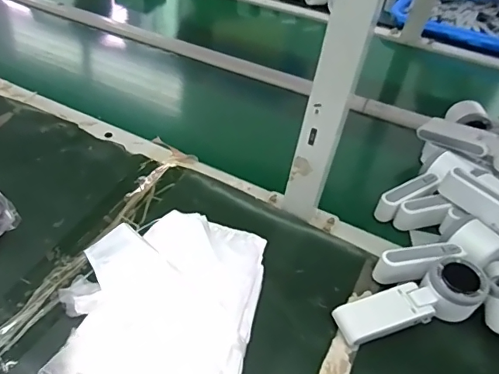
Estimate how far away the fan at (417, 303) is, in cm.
50.7
